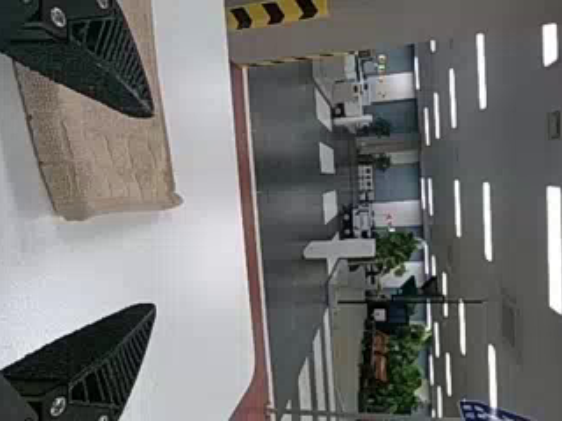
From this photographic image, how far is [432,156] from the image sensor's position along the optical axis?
28.402ft

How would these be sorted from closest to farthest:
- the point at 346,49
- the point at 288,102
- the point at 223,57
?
the point at 223,57, the point at 346,49, the point at 288,102

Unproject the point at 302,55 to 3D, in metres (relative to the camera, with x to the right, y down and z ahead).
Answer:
(0.162, -1.130, 2.752)

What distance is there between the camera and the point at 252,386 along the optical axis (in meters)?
2.85

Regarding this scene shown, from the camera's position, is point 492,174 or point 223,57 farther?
point 492,174

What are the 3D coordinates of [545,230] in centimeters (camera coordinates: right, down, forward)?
(272.0, 20.7, 373.8)

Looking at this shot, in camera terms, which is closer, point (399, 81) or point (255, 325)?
point (255, 325)

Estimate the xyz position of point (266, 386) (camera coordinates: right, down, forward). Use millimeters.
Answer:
(-118, 1443, 3127)

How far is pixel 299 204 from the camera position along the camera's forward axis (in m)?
4.84

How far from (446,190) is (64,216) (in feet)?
30.57

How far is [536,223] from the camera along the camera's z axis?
396.3 cm

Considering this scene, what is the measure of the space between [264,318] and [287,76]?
9.751 feet

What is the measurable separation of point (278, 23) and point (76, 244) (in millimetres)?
2147

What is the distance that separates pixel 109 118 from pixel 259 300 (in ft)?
9.41

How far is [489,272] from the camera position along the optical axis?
19.330 ft

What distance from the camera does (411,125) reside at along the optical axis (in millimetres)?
8898

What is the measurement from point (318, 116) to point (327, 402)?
15.284 ft

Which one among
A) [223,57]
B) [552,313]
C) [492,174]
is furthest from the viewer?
[492,174]

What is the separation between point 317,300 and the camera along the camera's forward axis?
216.75 inches

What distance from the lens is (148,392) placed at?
1.258ft

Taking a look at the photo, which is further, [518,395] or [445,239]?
[445,239]

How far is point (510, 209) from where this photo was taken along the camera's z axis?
4.80m

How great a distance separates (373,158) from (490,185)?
3.92 metres
